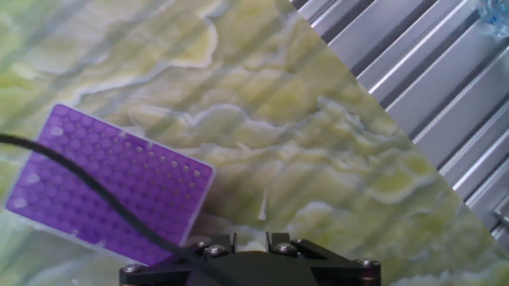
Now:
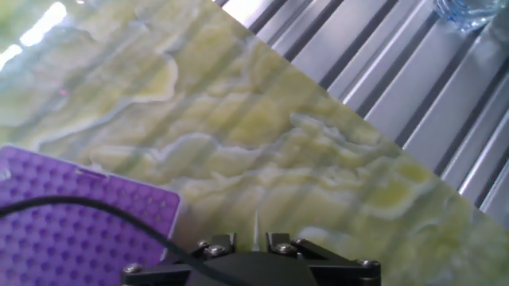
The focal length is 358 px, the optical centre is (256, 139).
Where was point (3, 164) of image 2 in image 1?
[55, 120]
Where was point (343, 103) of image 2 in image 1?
[369, 93]
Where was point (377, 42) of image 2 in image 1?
[413, 34]
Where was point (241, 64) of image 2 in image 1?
[279, 40]
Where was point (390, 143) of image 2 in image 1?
[404, 136]
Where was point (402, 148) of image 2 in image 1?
[413, 143]
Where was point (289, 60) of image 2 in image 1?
[325, 42]
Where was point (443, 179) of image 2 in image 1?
[442, 175]
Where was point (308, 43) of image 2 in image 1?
[346, 25]
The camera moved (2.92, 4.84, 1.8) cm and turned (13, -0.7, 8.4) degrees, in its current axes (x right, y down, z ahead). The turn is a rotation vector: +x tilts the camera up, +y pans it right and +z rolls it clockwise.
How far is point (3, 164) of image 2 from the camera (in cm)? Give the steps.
In image 1: (55, 120)
Lens distortion: small
Corrected for the turn = (55, 120) rotated by (-13, 0.7, -8.4) degrees = (62, 231)
Disparity in y = 231 − 164 = 67 px
Pixels from centre = 231 − 139 = 92 px
Depth = (focal length × move down − pixels from centre × move ahead) / disparity = (358 × 4.84 − 92 × 1.8) / 67 = (1732.72 − 165.6) / 67 = 1567.12 / 67 = 23.4 cm
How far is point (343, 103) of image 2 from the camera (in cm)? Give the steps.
In image 1: (369, 93)
Lens distortion: small
Corrected for the turn = (369, 93) rotated by (-13, 0.7, -8.4) degrees = (371, 158)
Disparity in y = 158 − 103 = 55 px
Pixels from centre = 158 − 139 = 19 px
Depth = (focal length × move down − pixels from centre × move ahead) / disparity = (358 × 4.84 − 19 × 1.8) / 55 = (1732.72 − 34.2) / 55 = 1698.52 / 55 = 30.9 cm
